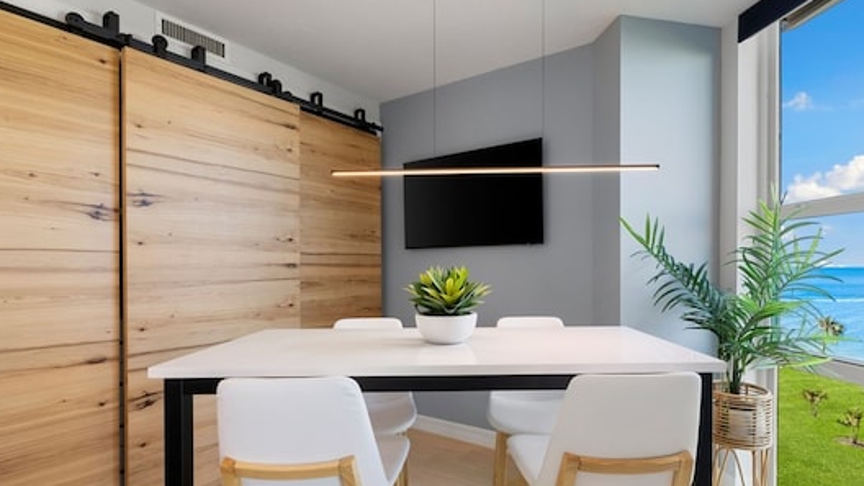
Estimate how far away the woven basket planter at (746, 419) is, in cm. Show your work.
Endpoints: (745, 382), (744, 450)
Physical size ≈ 29.8 cm
Apparent size = √((745 − 744)² + (450 − 382)²) = 68 px
Focal length ≈ 520 px
Depth = focal length × physical size / apparent size = 520 × 29.8 / 68 = 227.9 cm
